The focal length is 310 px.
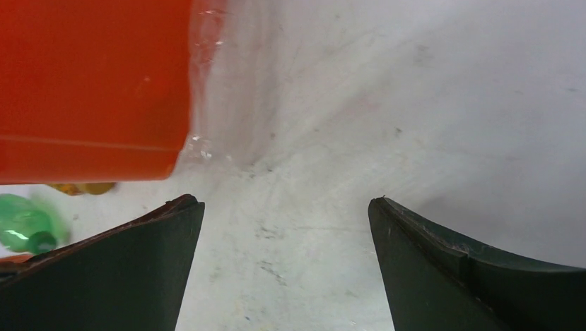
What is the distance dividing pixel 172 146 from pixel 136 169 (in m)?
0.04

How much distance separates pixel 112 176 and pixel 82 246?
0.748 feet

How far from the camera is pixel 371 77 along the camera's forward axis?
0.753 ft

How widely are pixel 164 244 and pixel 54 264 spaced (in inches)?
1.67

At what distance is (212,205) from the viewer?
0.30 m

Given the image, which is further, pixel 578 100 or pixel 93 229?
pixel 93 229

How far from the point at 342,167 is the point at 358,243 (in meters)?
0.06

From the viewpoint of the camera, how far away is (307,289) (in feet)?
0.80

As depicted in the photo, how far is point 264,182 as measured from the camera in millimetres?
272

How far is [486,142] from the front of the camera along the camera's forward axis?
189mm

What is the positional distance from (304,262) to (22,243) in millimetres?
418

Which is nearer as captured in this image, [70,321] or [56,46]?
[70,321]

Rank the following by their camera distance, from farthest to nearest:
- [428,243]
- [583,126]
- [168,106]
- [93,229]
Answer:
[93,229]
[168,106]
[583,126]
[428,243]

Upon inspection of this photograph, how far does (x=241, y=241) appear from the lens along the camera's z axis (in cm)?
27.9

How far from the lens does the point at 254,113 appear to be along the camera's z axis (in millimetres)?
284

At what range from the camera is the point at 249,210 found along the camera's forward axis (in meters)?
0.28

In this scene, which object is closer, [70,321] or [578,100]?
[70,321]

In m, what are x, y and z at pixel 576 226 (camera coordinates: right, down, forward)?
(0.153, 0.033, 0.164)

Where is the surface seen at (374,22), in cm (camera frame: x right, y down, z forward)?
(6.2, -10.8, 23.1)

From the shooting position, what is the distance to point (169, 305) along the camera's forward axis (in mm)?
111

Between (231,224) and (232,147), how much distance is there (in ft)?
0.24

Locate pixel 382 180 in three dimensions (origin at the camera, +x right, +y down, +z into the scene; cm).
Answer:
(6.3, 1.1, 21.9)

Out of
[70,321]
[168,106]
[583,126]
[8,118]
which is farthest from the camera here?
[168,106]
